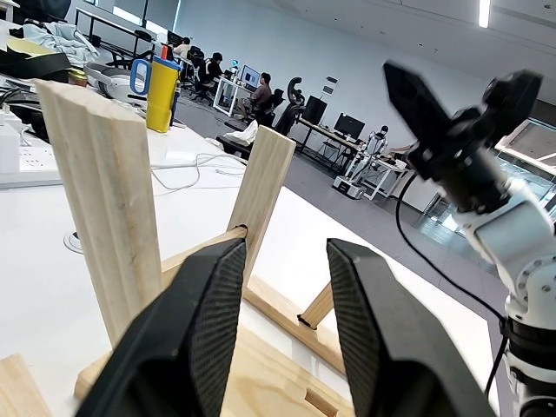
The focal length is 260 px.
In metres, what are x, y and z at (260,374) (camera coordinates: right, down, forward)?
(-0.024, 0.148, 0.267)

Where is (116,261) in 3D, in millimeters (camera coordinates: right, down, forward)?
(-81, 16, 128)

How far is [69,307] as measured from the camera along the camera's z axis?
10.66 inches

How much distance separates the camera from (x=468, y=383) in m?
0.049

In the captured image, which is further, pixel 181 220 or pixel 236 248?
pixel 181 220

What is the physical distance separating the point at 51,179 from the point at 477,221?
0.573 metres

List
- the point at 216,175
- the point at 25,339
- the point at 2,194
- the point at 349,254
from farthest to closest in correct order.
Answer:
the point at 216,175
the point at 2,194
the point at 25,339
the point at 349,254

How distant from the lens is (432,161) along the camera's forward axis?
0.223 m

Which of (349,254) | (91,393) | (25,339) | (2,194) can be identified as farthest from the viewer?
(2,194)

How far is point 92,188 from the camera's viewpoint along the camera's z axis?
0.358 ft

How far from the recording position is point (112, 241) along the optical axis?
122 millimetres

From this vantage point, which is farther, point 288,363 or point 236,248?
point 288,363

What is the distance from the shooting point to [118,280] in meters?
0.135

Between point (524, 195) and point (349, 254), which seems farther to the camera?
point (524, 195)

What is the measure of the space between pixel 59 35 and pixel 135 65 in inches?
34.15

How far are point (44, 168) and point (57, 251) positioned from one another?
179 mm

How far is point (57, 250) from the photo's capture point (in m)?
0.323

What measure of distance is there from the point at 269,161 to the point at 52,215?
33.7 centimetres

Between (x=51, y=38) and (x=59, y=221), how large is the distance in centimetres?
139.2

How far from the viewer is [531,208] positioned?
0.716 feet

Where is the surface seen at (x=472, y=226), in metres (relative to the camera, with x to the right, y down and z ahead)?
(0.168, -0.002, 0.235)

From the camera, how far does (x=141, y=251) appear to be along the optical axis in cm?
12.6

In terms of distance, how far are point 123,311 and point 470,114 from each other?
28.9 centimetres
